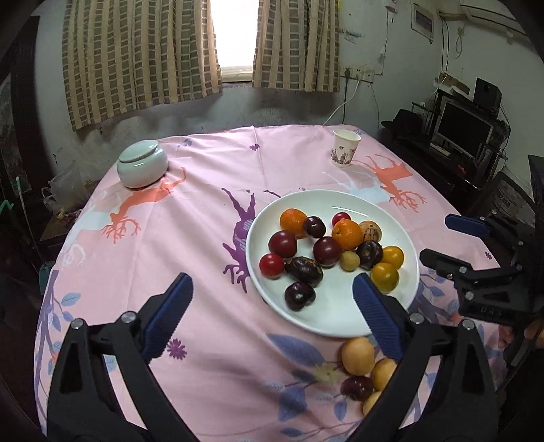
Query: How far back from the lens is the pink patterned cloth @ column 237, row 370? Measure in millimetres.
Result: 179 millimetres.
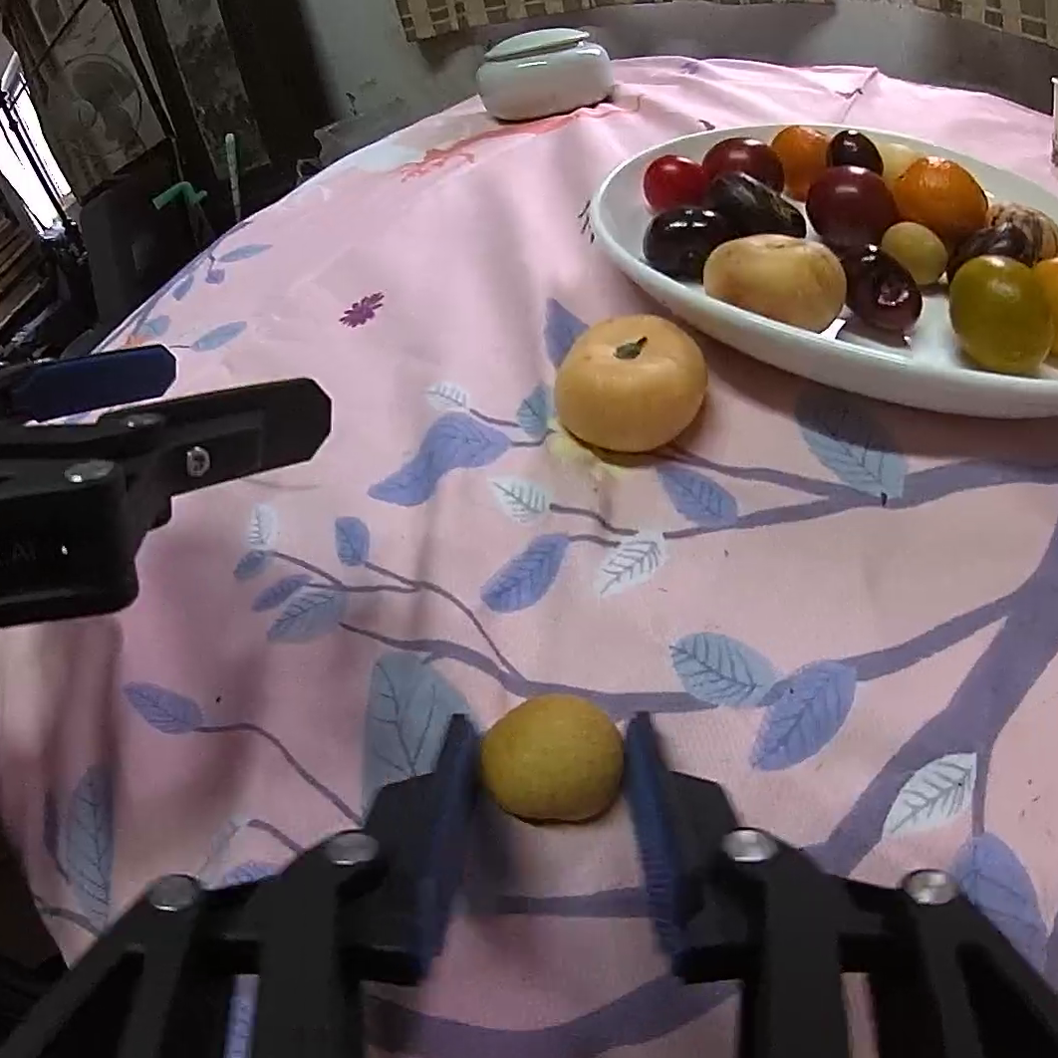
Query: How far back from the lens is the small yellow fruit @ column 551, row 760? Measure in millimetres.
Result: 108 millimetres.
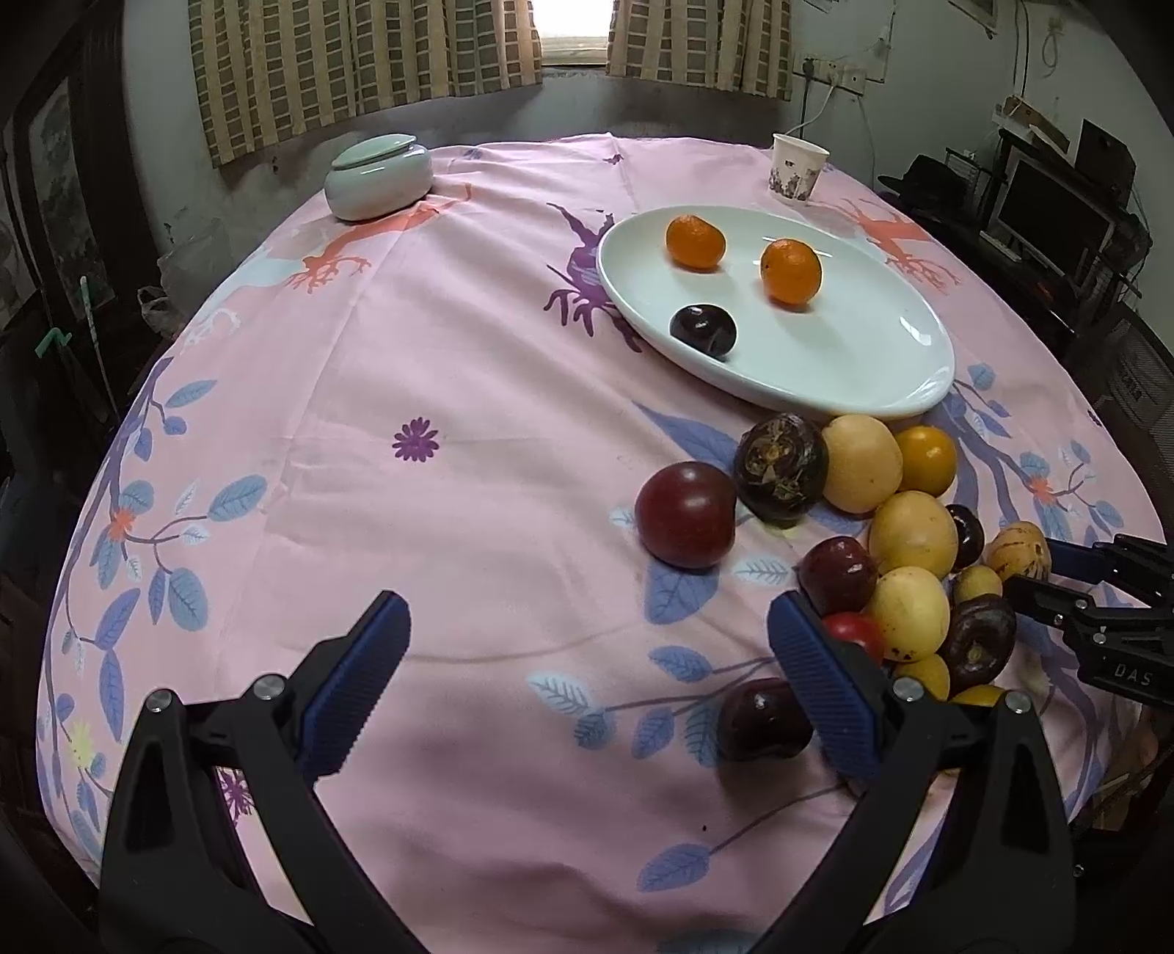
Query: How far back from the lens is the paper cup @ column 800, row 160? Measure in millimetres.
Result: 392 millimetres.
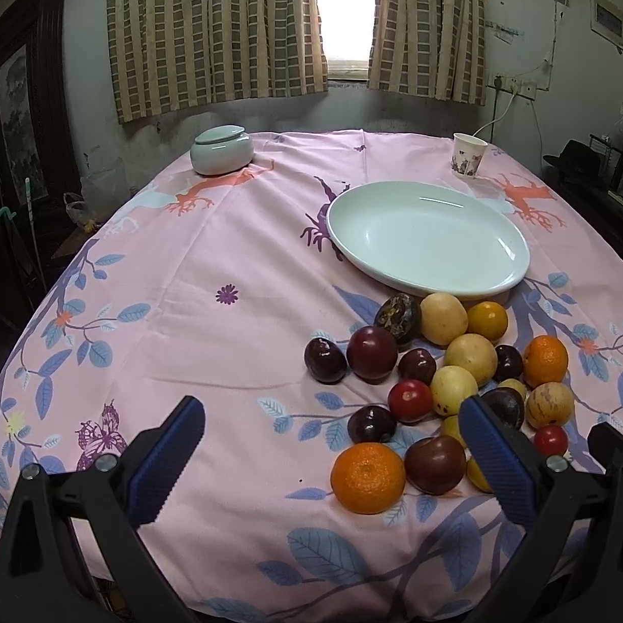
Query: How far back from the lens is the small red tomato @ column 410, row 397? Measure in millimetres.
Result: 199 millimetres.
